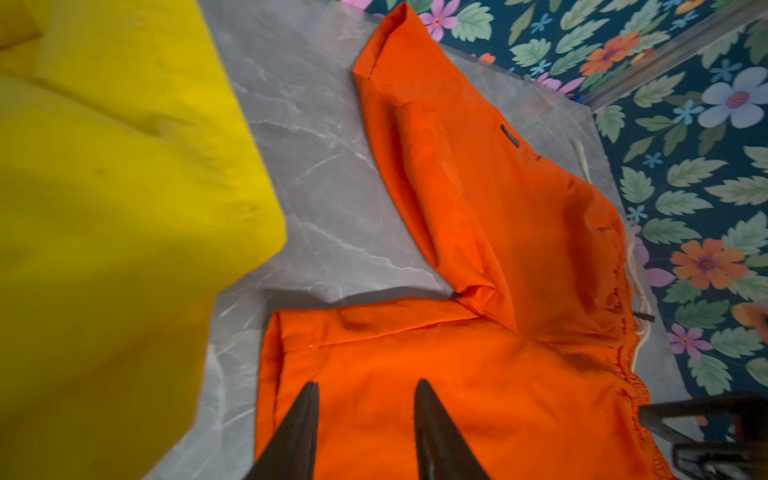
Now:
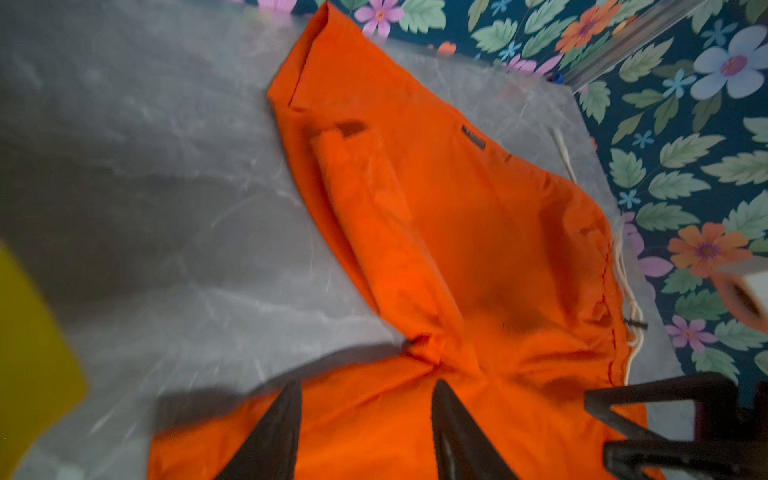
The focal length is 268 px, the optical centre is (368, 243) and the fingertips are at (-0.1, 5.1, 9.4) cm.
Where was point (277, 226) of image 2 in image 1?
[356, 181]
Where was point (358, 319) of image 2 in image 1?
[416, 270]
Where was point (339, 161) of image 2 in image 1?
[419, 129]
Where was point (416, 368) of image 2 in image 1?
[466, 312]
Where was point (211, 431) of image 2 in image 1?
[317, 315]
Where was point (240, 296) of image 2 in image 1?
[327, 233]
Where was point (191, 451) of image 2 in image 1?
[303, 326]
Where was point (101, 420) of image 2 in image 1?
[228, 309]
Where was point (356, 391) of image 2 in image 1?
[421, 316]
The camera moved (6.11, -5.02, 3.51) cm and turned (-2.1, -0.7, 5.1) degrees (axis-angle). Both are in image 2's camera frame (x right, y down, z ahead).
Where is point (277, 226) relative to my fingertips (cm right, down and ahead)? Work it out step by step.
Same point in image 1: (356, 181)
Lens distortion: small
With the camera's turn undone = (356, 181) rotated by (2.1, 0.7, -5.1) degrees = (353, 172)
Disparity in x = 353 - 277 = 76 px
Pixels from centre = 353 - 368 = -15 px
Depth = (focal length * move right - pixels from centre * move ahead) / disparity = (268 * 6.11 - (-15) * 3.51) / 76 = (1637.48 - (-52.65)) / 76 = 1690.13 / 76 = 22.2 cm
Right of the camera = (x - centre x) * depth / focal length = (277 - 368) * 22.2 / 268 = -7.5 cm
Down from the camera = (y - centre y) * depth / focal length = (226 - 243) * 22.2 / 268 = -1.4 cm
Offset = (right, down, depth) - fingertips = (-7.5, -1.4, 22.2) - (-0.1, 5.1, 9.4) = (-7.4, -6.5, 12.8) cm
Is that point where the fingertips would close? no
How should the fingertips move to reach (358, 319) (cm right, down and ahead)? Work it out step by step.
Same point in image 1: (416, 270)
Lens distortion: small
With the camera's turn undone = (416, 270) rotated by (2.1, 0.7, -5.1) degrees = (421, 256)
Disparity in x = 421 - 358 = 63 px
Pixels from centre = 421 - 368 = 53 px
Depth = (focal length * move right - pixels from centre * move ahead) / disparity = (268 * 6.11 - 53 * 3.51) / 63 = (1637.48 - 186.03) / 63 = 1451.45 / 63 = 23.0 cm
Right of the camera ≈ -0.9 cm
Down from the camera ≈ 6.1 cm
Offset = (right, down, depth) - fingertips = (-0.9, 6.1, 23.0) - (-0.1, 5.1, 9.4) = (-0.8, 1.0, 13.6) cm
Is that point where the fingertips would close? no
